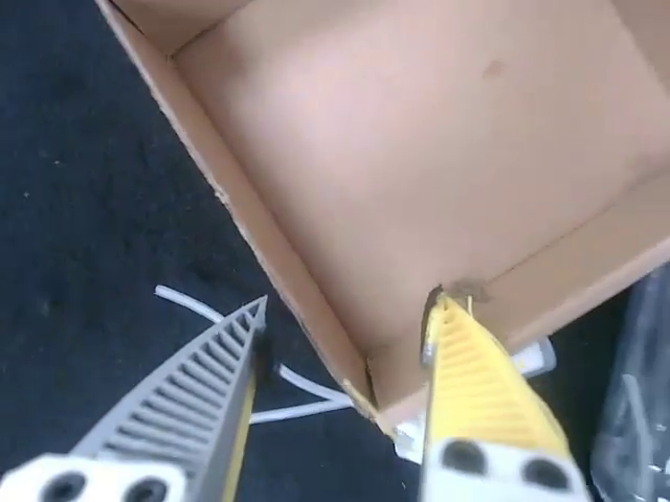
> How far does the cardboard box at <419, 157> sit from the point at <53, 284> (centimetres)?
17.1
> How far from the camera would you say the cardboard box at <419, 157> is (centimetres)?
19.9
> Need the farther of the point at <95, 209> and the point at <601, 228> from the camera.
point at <95, 209>
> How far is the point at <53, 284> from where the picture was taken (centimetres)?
21.4
